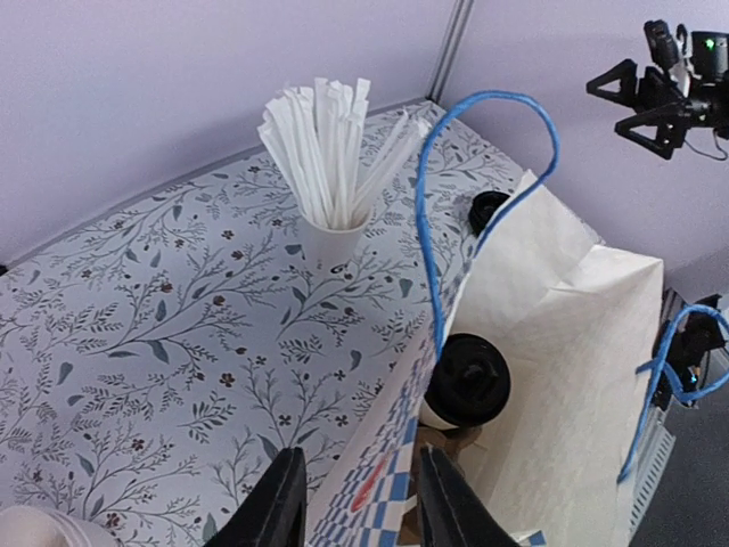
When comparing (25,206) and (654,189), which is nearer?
(25,206)

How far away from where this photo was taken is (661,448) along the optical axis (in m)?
0.433

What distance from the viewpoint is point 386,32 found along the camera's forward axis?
2.177 feet

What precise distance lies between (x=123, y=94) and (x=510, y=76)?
0.745 meters

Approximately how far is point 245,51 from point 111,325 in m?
0.432

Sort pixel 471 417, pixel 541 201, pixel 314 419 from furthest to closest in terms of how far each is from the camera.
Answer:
pixel 314 419
pixel 471 417
pixel 541 201

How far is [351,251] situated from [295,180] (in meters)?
0.123

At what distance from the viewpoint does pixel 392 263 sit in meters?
0.547

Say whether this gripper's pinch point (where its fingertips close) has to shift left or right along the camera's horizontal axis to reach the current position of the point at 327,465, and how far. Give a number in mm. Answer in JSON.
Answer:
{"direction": "left", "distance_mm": 36}

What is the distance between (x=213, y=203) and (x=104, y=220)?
17.7 cm

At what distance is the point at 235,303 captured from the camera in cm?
46.4

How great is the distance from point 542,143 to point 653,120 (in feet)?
1.537

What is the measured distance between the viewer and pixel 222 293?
0.470 meters

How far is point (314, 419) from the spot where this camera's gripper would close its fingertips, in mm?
330

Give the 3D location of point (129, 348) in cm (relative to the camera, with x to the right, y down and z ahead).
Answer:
(-27.6, 9.5, 40.0)

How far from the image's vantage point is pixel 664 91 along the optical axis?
32.1cm

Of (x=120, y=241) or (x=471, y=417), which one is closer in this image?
(x=471, y=417)

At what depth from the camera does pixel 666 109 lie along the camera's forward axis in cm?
30.5

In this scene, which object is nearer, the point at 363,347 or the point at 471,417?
the point at 471,417

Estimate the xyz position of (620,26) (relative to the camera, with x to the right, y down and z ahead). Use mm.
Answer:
(477, -444, 508)

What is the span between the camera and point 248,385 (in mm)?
407

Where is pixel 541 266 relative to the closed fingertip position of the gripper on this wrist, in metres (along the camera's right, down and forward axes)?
(0.142, -0.054, 0.191)

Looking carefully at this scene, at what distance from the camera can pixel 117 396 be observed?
363mm

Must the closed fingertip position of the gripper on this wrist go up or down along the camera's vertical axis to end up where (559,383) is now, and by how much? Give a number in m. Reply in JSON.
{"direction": "down", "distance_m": 0.054}

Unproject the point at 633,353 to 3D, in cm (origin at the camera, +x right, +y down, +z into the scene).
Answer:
(18.5, 5.8, 21.5)

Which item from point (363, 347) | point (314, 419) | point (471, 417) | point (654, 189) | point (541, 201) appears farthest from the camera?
point (654, 189)

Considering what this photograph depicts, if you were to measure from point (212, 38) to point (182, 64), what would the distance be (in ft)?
0.183
